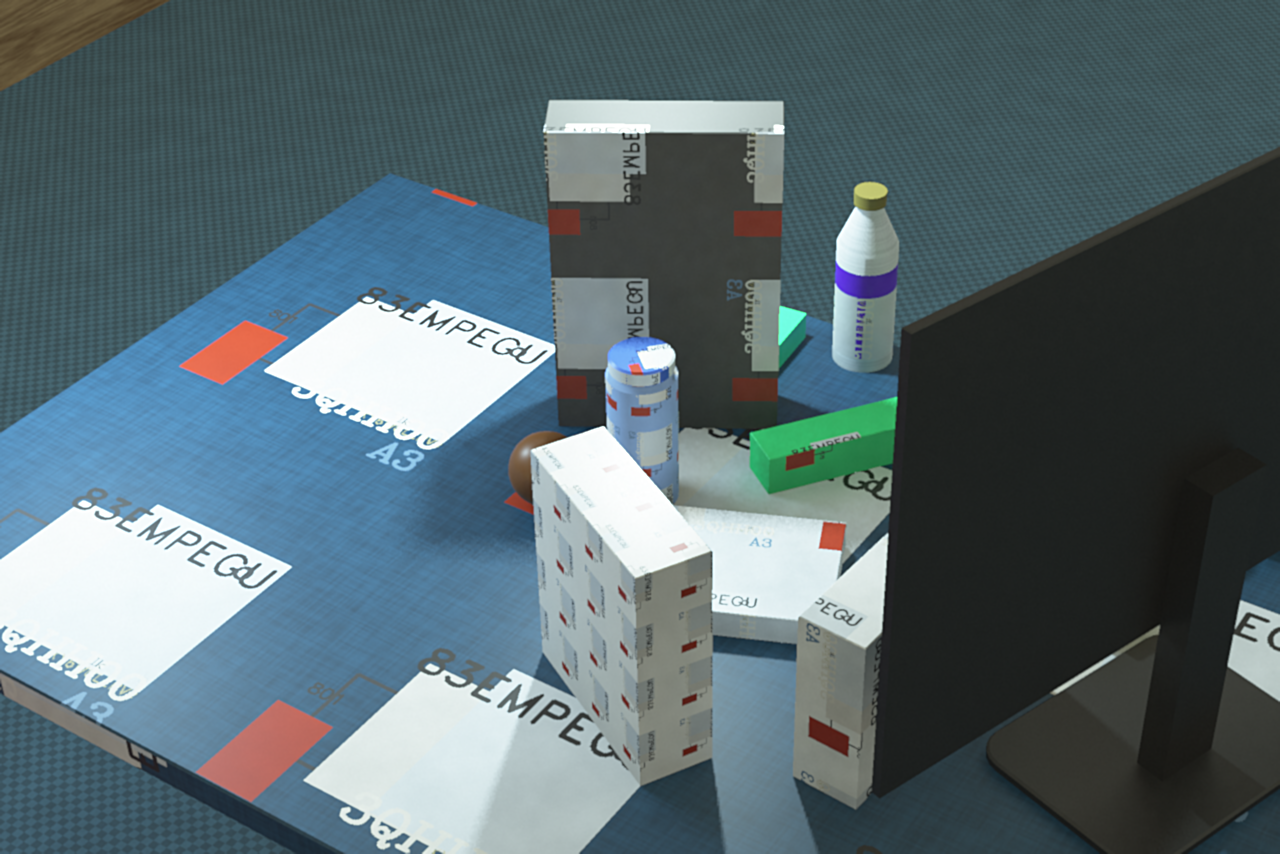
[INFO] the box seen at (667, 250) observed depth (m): 1.86
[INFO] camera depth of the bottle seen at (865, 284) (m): 1.98
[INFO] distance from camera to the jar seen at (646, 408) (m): 1.80
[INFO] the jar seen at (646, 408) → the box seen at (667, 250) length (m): 0.15
